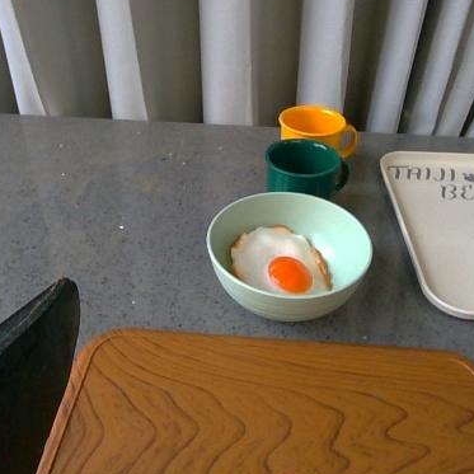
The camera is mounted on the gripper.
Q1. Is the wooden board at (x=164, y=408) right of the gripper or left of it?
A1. left

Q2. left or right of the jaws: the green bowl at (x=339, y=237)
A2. right

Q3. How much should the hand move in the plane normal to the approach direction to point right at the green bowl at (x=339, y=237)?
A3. 3.2in right, then 7.1in down

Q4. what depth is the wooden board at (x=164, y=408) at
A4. 12.7in

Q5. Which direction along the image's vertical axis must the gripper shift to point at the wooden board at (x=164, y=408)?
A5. down

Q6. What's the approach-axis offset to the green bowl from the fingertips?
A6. 10.9in

